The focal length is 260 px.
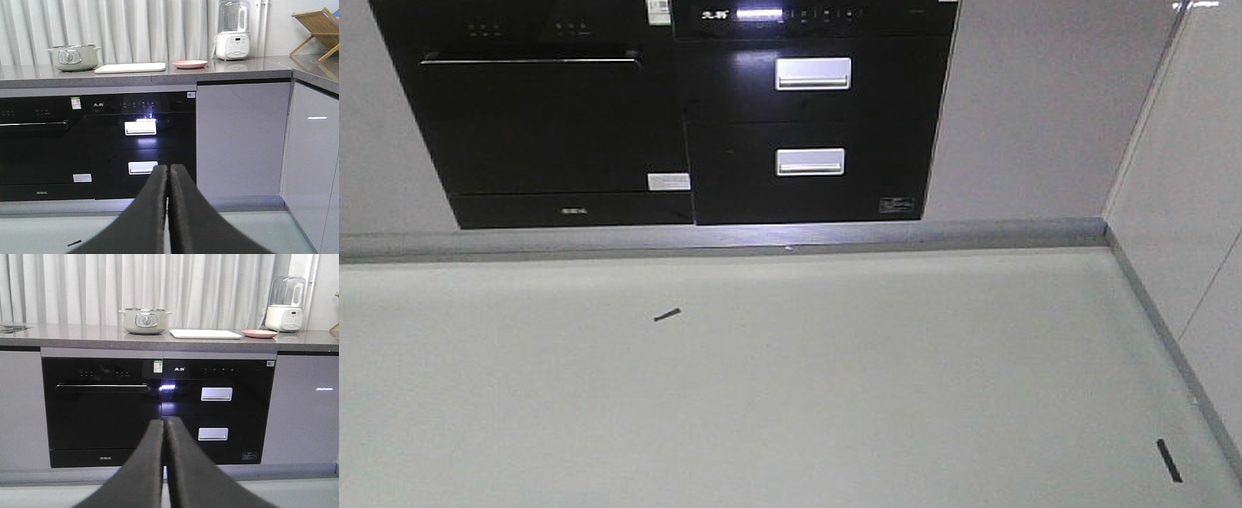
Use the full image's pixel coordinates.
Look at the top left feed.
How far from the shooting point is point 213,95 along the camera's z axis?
1306 millimetres

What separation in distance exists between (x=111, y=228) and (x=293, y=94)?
4.455ft

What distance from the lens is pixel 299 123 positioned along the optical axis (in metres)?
1.225

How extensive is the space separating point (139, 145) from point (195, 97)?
393 mm

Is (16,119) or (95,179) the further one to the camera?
(95,179)

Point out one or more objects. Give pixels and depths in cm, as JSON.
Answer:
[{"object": "tray", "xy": [129, 67], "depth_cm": 145.4}, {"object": "wooden rack", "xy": [318, 32], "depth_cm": 160.6}]

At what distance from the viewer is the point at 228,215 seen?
1513 mm

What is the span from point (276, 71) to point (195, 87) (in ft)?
1.265

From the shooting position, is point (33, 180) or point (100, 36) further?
point (100, 36)

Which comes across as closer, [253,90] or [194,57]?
[253,90]

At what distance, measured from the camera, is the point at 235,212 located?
1530 mm

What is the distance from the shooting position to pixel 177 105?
4.382 feet

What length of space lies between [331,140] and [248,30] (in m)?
0.925

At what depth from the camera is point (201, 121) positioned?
1357 millimetres

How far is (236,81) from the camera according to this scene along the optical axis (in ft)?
4.206

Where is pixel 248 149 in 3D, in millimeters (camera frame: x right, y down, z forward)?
(427, 156, 1405)

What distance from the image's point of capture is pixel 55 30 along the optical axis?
1.832 meters

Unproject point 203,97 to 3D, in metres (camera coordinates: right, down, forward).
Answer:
(0.176, -0.110, 1.313)
